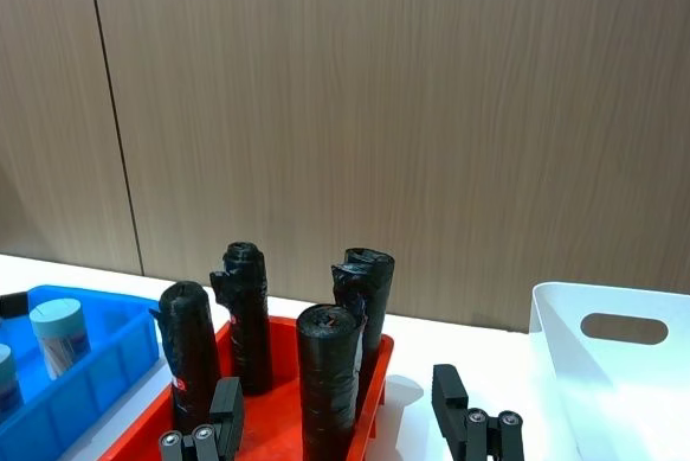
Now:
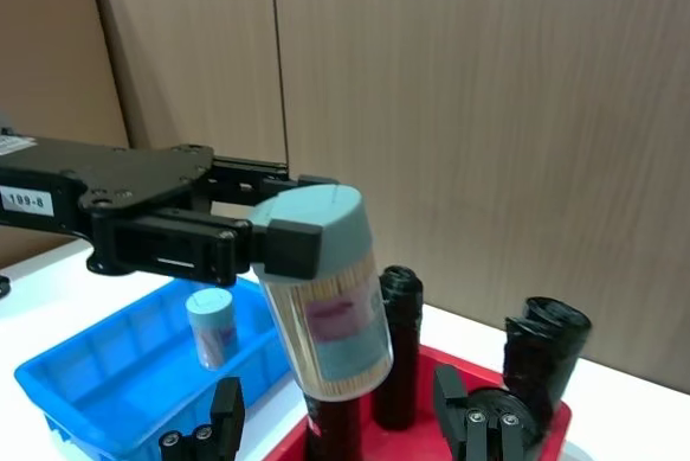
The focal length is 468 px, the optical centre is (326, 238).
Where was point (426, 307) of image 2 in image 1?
[274, 299]
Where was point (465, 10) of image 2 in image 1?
[276, 33]
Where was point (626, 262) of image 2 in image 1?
[423, 228]
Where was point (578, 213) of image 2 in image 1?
[383, 194]
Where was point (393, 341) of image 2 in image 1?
[243, 309]
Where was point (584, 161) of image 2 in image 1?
[381, 151]
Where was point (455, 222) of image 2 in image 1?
[289, 215]
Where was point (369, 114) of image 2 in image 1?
[203, 126]
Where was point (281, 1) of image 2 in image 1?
[107, 24]
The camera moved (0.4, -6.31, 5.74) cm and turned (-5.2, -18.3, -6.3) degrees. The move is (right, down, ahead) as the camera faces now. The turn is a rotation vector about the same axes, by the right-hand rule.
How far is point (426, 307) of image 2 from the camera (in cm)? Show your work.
In image 1: (274, 299)
Lens distortion: small
With the camera's turn undone = (274, 299) rotated by (5.2, 18.3, 6.3) degrees = (421, 259)
Disparity in y = 259 - 307 = -48 px
Pixels from centre = 259 - 238 = 21 px
Depth = (focal length * move down - pixels from centre * move ahead) / disparity = (468 * (-6.31) - 21 * 5.74) / (-48) = (-2953.08 - 120.54) / (-48) = -3073.62 / (-48) = 64.0 cm
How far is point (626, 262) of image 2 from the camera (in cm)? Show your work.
In image 1: (423, 228)
Lens distortion: small
With the camera's turn undone = (423, 228) rotated by (5.2, 18.3, 6.3) degrees = (600, 202)
Disparity in y = 202 - 262 = -60 px
Pixels from centre = 202 - 238 = -36 px
Depth = (focal length * move down - pixels from centre * move ahead) / disparity = (468 * (-6.31) - (-36) * 5.74) / (-60) = (-2953.08 - (-206.64)) / (-60) = -2746.44 / (-60) = 45.8 cm
